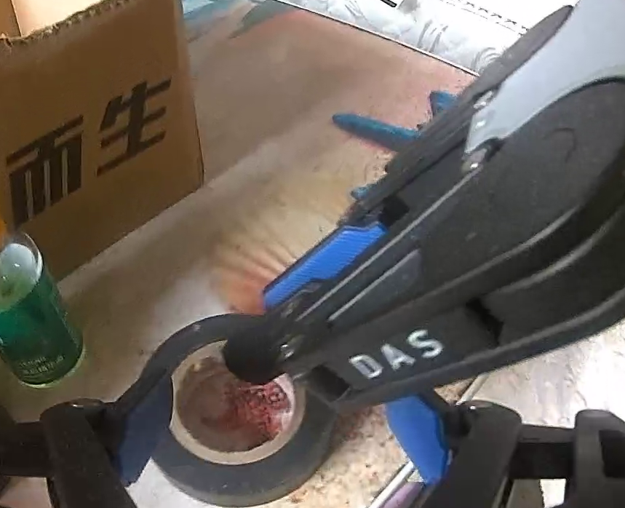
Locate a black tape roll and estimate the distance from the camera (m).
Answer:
(246, 454), 0.163 m

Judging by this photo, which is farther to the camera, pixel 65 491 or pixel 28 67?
pixel 28 67

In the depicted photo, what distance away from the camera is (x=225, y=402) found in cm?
18.6

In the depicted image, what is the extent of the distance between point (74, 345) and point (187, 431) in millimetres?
59

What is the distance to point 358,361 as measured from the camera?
111mm

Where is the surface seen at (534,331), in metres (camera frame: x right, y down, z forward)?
(0.037, 0.013, 0.085)

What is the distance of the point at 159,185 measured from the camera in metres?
0.238

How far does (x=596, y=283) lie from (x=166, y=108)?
0.608 feet

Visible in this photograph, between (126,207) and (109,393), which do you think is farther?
(126,207)

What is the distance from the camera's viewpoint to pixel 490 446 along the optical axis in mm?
84

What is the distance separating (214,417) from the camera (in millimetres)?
182

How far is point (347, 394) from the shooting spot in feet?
0.397

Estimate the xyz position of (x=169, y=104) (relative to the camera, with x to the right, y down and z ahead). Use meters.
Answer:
(-0.059, -0.062, 0.214)

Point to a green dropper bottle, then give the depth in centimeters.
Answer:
[13, 294], 15.3 centimeters

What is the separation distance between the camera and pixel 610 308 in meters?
0.076

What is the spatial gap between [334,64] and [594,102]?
0.943 feet

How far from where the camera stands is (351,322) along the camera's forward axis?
0.108 m

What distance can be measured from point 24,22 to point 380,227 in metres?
0.306
